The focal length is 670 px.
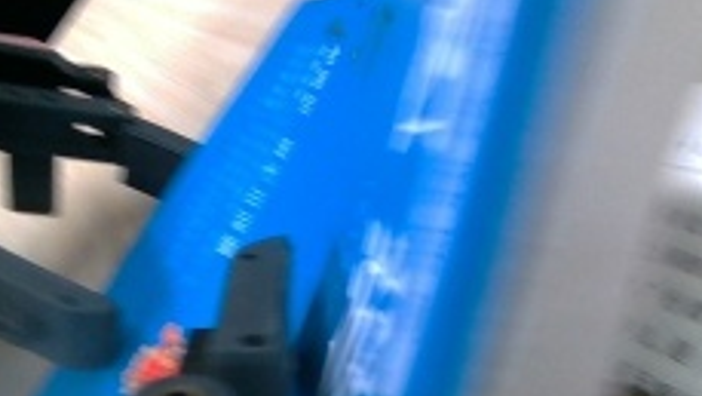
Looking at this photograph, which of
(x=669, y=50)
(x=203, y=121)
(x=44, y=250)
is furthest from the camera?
(x=44, y=250)

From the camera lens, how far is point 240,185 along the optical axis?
0.546 ft

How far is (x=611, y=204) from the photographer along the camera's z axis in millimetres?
53

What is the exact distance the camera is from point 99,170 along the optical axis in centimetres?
30.3

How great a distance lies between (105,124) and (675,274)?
16.7cm

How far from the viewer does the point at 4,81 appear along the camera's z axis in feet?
0.73

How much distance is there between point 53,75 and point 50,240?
103mm

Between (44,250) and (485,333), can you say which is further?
(44,250)

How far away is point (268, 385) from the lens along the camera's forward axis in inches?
2.90

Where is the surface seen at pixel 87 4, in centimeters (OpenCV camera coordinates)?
(-17.8, -13.0, 44.6)

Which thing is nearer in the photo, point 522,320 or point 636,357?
point 522,320

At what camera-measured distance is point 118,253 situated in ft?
0.83

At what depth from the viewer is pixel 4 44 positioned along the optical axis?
22.3 cm

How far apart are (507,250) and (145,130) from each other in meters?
0.18

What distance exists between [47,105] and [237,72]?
0.261 ft

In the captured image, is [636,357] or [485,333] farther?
[636,357]

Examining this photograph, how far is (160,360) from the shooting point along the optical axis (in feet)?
0.48

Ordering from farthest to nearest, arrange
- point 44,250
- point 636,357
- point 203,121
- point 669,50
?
point 44,250 > point 203,121 > point 636,357 > point 669,50

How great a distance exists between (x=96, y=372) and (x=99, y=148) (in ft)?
0.27

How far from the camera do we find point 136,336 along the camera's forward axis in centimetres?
15.9

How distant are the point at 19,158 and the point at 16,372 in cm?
10.1

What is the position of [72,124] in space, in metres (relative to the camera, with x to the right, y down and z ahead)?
(-0.090, -0.024, 0.210)

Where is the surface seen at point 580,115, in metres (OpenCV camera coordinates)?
(0.017, -0.006, 0.053)
